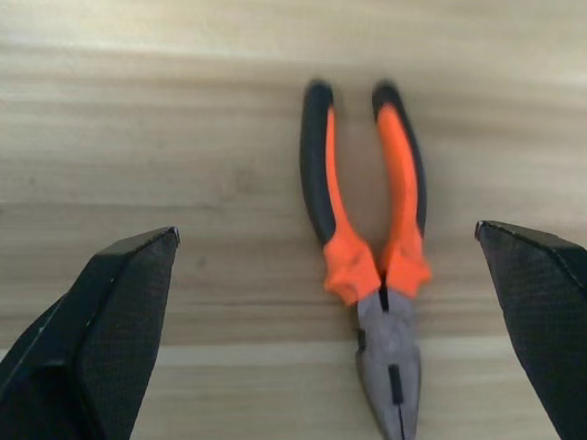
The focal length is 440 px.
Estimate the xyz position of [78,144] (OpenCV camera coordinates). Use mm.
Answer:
(-94, -33, 189)

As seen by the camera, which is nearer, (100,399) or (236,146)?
(100,399)

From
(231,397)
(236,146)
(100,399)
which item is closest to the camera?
(100,399)

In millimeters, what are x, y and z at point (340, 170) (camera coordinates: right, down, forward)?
(22, -23, 208)

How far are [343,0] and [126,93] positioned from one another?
0.130 m

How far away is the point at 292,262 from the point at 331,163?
4.7 centimetres

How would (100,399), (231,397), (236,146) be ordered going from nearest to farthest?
(100,399), (231,397), (236,146)

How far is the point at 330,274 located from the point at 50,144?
0.437 ft

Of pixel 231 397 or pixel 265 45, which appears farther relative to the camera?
pixel 265 45

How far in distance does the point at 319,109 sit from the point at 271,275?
8.0cm

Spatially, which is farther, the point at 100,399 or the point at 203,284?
the point at 203,284

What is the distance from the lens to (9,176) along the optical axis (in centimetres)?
18.0

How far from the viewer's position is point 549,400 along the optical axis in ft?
0.258

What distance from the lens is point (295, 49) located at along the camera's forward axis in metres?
0.223

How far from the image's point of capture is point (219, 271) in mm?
186

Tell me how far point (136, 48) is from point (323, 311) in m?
0.152

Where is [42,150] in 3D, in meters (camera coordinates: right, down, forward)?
(-0.108, -0.030, 0.185)

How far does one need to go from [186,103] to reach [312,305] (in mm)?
110

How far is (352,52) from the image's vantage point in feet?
0.753

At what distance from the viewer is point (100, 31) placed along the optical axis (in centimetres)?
20.6

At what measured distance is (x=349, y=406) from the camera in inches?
7.15

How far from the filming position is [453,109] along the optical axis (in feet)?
0.758

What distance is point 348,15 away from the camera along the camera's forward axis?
0.775 ft
